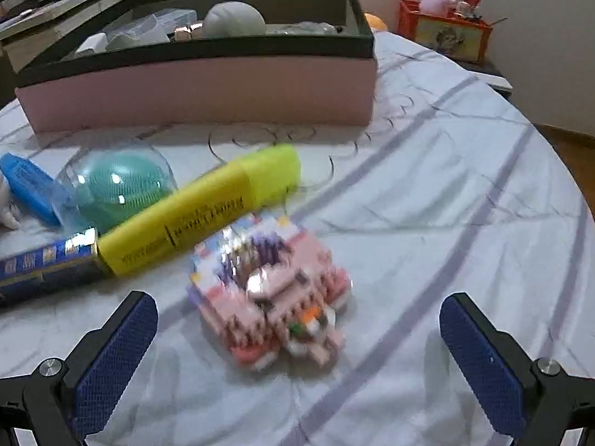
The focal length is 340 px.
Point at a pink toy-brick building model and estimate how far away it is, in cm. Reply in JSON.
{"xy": [272, 298], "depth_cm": 10.6}
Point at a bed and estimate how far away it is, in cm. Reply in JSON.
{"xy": [412, 207], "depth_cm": 15.8}
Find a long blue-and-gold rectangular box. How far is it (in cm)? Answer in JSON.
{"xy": [40, 266], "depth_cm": 11.7}
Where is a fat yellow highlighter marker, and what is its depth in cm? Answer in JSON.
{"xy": [198, 216], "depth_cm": 14.3}
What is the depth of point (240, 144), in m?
0.198
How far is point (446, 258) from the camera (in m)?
0.136
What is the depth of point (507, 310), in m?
0.115
